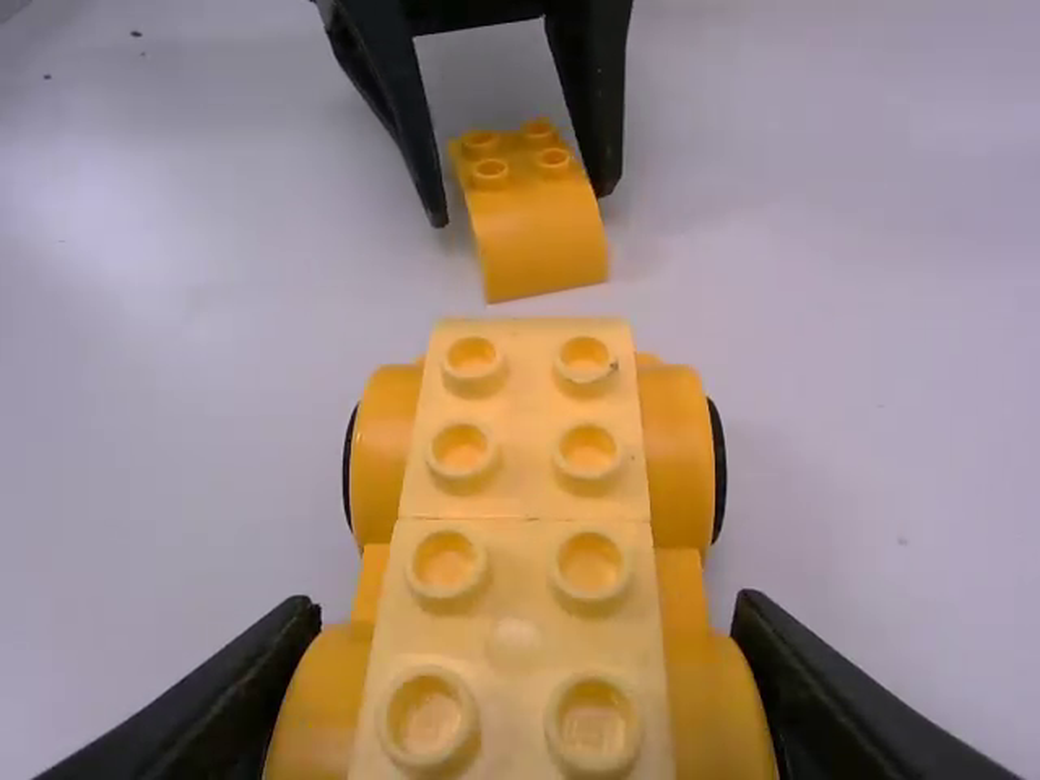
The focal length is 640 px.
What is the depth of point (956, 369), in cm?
14.1
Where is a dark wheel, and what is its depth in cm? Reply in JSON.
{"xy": [712, 413], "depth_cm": 10.4}
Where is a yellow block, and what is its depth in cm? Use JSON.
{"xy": [537, 223], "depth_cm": 15.7}
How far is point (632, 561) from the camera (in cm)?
7.2
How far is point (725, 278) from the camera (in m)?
0.165
